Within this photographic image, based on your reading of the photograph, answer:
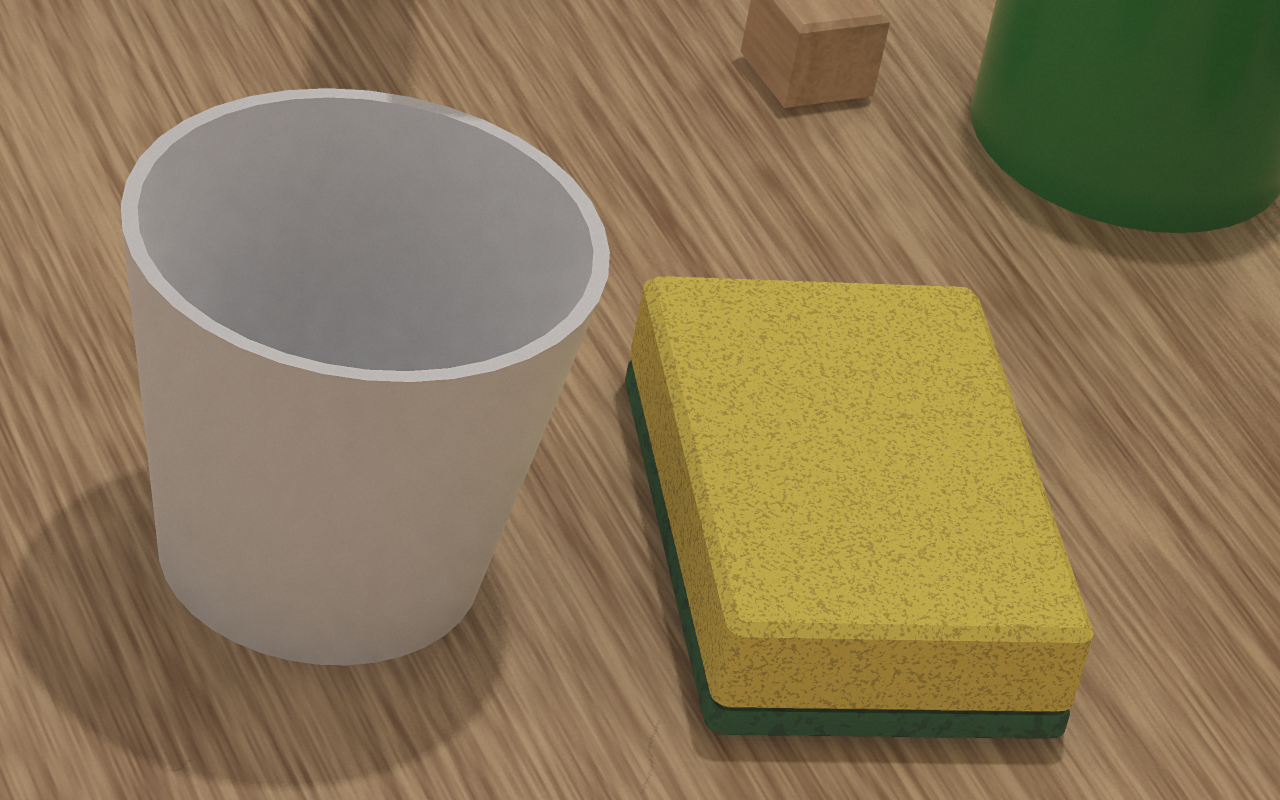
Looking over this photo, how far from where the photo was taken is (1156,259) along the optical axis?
930 mm

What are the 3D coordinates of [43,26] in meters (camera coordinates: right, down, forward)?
(-0.132, -0.083, 0.933)

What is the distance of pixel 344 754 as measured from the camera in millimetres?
765

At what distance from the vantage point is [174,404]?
29.57 inches

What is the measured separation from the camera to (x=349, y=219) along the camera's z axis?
803 mm

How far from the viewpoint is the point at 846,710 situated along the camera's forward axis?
30.96 inches

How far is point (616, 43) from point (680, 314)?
141 mm

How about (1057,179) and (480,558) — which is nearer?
(480,558)

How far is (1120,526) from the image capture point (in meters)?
0.853

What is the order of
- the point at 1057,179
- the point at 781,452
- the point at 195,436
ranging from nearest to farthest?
1. the point at 195,436
2. the point at 781,452
3. the point at 1057,179

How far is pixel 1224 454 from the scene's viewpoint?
0.877 metres

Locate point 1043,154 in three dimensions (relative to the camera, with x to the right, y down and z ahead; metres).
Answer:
(0.090, -0.055, 0.936)

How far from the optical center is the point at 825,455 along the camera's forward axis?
0.811 m

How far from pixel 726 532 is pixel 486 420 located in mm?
66

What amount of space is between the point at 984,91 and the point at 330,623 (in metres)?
0.249

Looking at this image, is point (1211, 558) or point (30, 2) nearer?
point (1211, 558)

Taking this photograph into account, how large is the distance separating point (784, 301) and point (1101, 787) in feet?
0.406

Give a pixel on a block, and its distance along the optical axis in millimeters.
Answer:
(815,48), 944 millimeters
